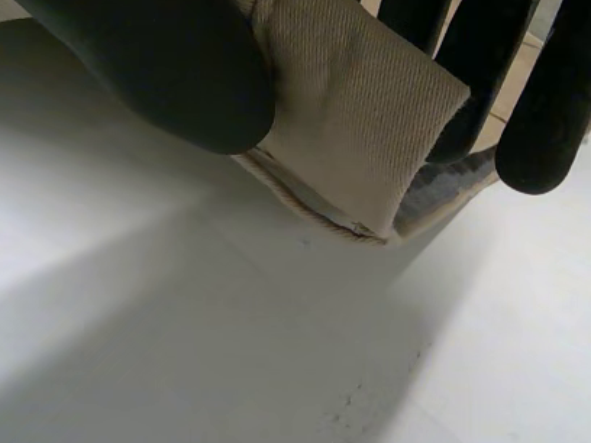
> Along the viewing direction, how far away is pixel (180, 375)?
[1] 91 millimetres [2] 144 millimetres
[2]
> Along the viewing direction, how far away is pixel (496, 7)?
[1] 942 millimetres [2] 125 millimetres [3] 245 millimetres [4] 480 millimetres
[2]
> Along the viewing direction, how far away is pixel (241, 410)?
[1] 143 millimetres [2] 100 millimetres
[1]
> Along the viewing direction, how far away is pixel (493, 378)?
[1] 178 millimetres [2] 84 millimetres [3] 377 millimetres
[1]
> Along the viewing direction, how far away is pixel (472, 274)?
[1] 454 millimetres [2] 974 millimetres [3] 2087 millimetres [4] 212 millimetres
[4]
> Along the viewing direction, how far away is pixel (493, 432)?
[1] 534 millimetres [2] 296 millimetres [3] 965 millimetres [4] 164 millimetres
[4]
